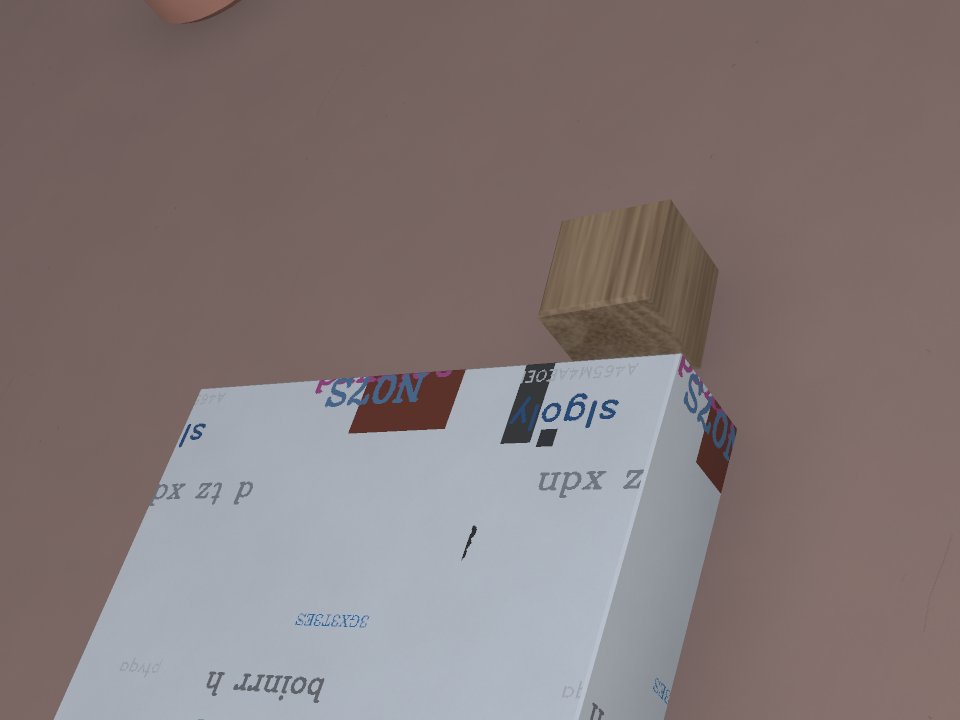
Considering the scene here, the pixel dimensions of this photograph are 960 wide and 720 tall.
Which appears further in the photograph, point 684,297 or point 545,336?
point 545,336

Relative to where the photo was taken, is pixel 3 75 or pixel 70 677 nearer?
pixel 70 677

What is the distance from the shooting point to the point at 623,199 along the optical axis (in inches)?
22.52

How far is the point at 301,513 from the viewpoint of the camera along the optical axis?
0.502 meters

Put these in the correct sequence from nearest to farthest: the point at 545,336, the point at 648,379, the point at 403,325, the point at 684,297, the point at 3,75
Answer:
the point at 648,379 → the point at 684,297 → the point at 545,336 → the point at 403,325 → the point at 3,75

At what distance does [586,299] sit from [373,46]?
10.02 inches

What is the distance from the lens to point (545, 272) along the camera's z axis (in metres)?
0.571

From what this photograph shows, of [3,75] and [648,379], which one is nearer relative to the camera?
[648,379]

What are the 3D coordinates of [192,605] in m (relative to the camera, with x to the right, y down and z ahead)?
(-0.085, 0.072, 0.503)

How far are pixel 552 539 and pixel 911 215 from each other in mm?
151

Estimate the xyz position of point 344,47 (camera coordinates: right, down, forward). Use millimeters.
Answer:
(-57, -132, 723)

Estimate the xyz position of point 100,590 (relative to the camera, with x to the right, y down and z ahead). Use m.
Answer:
(-0.132, 0.080, 0.593)

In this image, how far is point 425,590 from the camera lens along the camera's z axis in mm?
458

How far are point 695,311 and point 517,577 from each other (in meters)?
0.111

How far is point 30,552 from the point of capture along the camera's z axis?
0.627m

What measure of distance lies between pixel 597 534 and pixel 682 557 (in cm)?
3.0

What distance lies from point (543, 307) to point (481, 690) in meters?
0.125

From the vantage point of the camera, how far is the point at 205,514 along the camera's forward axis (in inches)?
20.65

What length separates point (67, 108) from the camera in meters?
0.822

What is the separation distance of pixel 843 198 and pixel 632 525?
14.4cm

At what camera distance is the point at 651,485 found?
1.457ft

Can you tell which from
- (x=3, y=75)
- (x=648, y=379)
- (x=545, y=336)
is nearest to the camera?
(x=648, y=379)

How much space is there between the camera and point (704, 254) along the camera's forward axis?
520 millimetres
